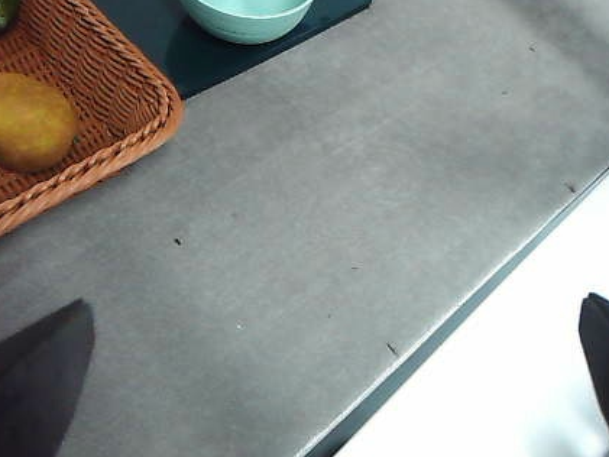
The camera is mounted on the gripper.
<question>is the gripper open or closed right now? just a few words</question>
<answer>open, fingers wide apart</answer>
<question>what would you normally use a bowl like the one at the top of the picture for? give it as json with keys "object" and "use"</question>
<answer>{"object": "bowl", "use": "holding or serving food"}</answer>
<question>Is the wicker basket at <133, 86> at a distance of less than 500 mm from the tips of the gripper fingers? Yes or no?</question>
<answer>Yes</answer>
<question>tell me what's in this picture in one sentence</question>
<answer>a gripper's dark fingers are over a grey surface, with a woven basket holding a yellow-orange fruit at the upper left and a pale mint bowl on something dark at the top.</answer>
